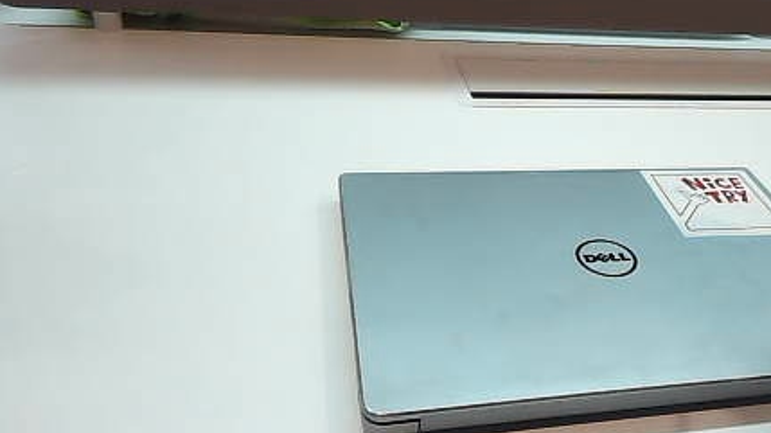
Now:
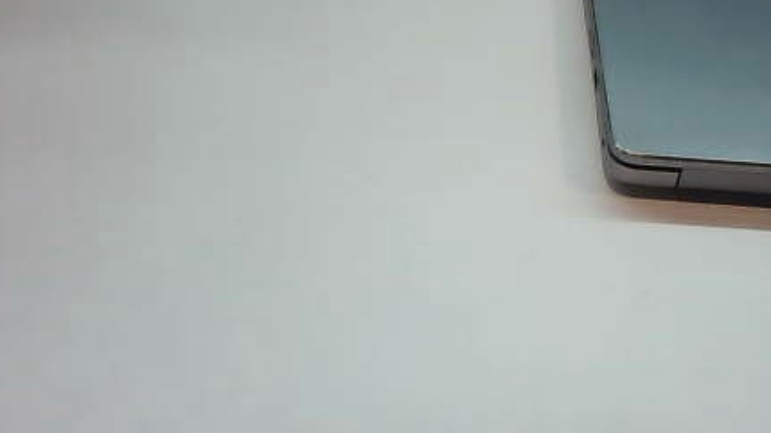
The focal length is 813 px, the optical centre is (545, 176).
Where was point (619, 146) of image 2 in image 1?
[369, 409]
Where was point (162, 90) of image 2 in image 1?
out of view
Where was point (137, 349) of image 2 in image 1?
out of view
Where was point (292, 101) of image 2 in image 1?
[84, 404]
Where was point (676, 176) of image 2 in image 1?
[417, 425]
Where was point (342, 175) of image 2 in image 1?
out of view
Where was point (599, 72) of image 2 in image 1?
[354, 337]
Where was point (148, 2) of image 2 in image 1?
out of view
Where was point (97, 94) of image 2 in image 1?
out of view
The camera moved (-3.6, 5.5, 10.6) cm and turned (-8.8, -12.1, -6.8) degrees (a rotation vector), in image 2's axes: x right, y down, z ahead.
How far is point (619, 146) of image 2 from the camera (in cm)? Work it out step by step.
Match in image 1: (369, 409)
Lens distortion: small
Corrected for the turn = (369, 409) rotated by (8.8, 12.1, 6.8) degrees = (528, 263)
Shift in y = 263 - 146 = 117 px
Pixels from centre = 263 - 176 = 87 px
Depth = (focal length * move down - pixels from centre * move ahead) / shift = (813 * 5.5 - 87 * 10.6) / 117 = (4471.5 - 922.2) / 117 = 3549.3 / 117 = 30.3 cm
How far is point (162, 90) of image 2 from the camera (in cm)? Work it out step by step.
Match in image 1: out of view, so can't triangulate
Depth: about 33.3 cm
